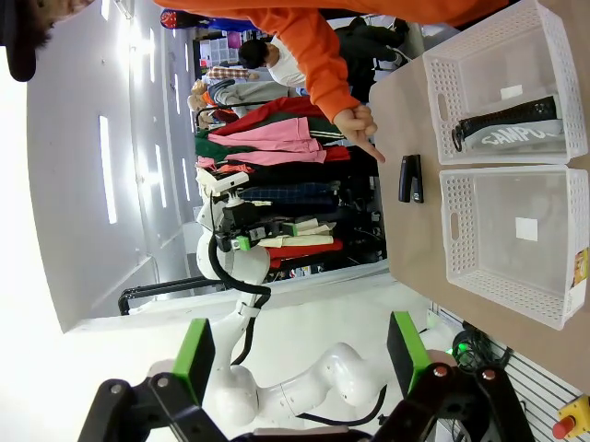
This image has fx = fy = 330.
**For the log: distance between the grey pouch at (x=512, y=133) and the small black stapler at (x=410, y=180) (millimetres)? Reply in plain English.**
distance from the grey pouch at (x=512, y=133) to the small black stapler at (x=410, y=180) is roughly 371 millimetres

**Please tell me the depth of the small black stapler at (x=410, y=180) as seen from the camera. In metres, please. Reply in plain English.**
Looking through the camera, the small black stapler at (x=410, y=180) is about 0.756 metres away.

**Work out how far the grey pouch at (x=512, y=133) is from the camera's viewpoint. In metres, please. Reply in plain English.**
The camera is separated from the grey pouch at (x=512, y=133) by 0.387 metres.

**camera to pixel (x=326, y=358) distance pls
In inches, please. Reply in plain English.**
The camera sees pixel (x=326, y=358) at a depth of 36.2 inches.

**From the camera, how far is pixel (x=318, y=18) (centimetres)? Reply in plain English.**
In this image, the depth of pixel (x=318, y=18) is roughly 59.8 centimetres.

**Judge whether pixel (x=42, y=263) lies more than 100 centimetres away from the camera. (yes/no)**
yes

